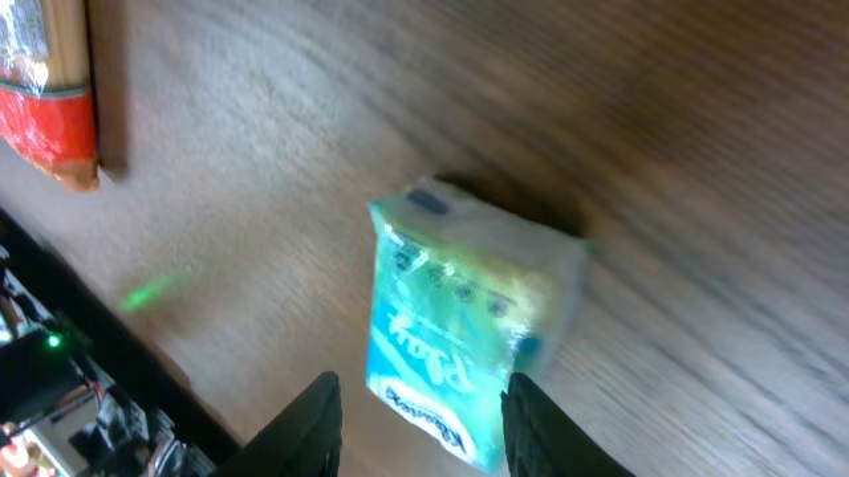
Q1. Suppose you trimmed away the right half of the picture. Would most of the pasta packet at [45, 85] remain?
A1. yes

Q2. To focus on the pasta packet at [45, 85] instead of the teal packet at [479, 270], should a photographer set the lens nearer or farther?
A2. farther

Q3. Ignoring the half of the frame that the pasta packet at [45, 85] is missing from, which half remains to look at, right or left?
A3. left

